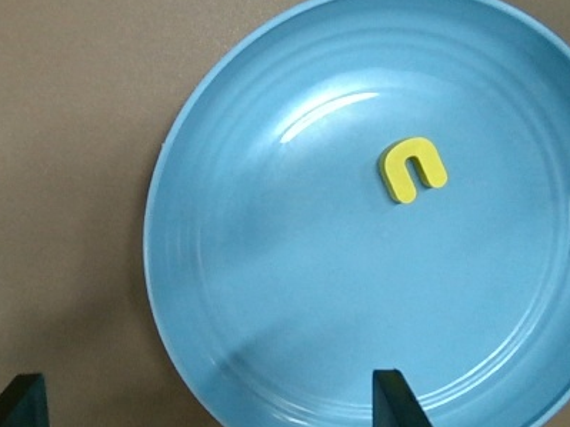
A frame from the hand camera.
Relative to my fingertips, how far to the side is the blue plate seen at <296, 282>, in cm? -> Roughly 3.2 centimeters to the right.
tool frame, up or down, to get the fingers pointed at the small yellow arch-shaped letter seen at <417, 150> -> The gripper should go up.
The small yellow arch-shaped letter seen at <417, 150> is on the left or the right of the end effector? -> Right!
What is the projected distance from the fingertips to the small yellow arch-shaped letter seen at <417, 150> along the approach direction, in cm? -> Approx. 6.3 centimeters.
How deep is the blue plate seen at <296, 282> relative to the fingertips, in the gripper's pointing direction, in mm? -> Close to 66 millimeters.
